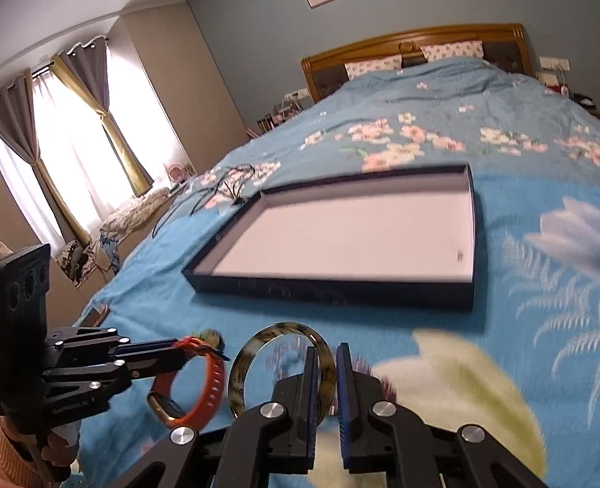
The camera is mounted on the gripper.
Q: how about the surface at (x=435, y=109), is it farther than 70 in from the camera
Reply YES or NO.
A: NO.
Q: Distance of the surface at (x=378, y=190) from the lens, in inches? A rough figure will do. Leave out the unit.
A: 14
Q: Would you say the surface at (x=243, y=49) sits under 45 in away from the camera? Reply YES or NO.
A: NO.
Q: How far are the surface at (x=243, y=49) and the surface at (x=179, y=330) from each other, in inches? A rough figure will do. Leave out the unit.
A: 116
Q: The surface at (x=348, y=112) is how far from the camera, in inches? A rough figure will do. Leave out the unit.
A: 41
